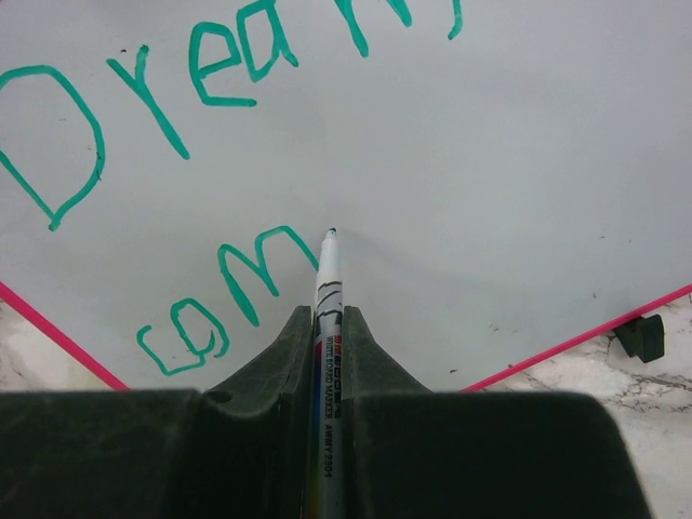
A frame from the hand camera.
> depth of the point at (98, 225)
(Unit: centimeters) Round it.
about 18 cm
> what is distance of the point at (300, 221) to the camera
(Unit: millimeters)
about 190 mm
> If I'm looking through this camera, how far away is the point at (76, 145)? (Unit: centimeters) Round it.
about 16 cm
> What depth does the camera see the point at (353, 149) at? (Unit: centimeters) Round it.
about 18 cm
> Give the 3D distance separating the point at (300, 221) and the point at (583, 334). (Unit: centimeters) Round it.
about 19 cm
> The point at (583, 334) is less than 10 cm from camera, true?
no
